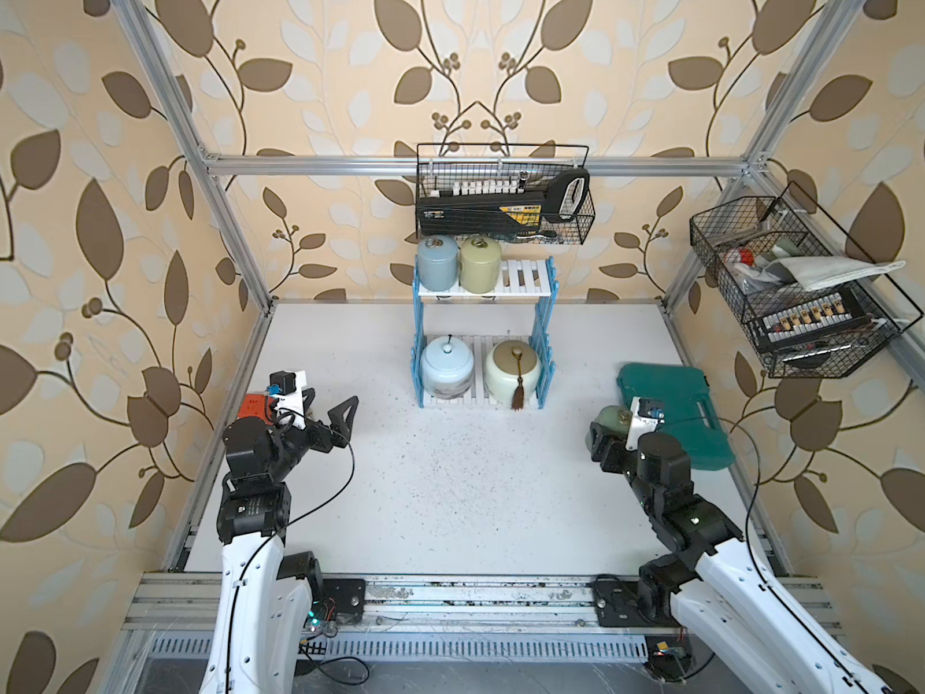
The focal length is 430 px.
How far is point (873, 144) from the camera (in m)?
0.680
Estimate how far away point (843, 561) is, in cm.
72.4
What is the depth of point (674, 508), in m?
0.600
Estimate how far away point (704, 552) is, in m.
0.544
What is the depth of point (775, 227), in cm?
83.2
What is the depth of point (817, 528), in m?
0.783
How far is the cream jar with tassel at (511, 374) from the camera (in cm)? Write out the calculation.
Opposite edges: (511, 339), (511, 409)
Actual span ≈ 16.1 cm
Span in pixels = 409 − 339 = 70 px
Depth = focal length × actual span ÷ span in pixels = 430 × 16.1 ÷ 70 = 98.9 cm
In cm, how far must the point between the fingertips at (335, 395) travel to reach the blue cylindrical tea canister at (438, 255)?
32.4
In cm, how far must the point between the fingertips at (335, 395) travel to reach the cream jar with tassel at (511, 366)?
38.9
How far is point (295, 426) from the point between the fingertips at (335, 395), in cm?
11.0
